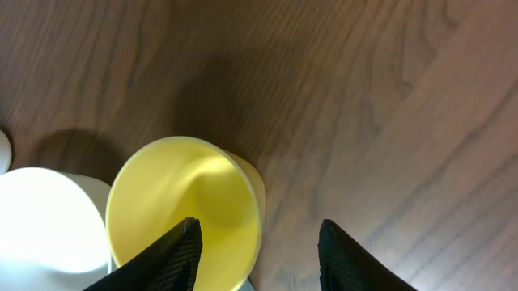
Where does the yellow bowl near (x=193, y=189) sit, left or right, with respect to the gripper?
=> Pretty sure it's left.
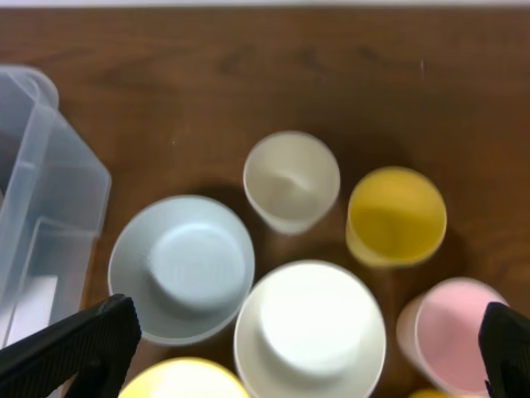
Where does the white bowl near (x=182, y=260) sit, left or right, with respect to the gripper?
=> Pretty sure it's left.
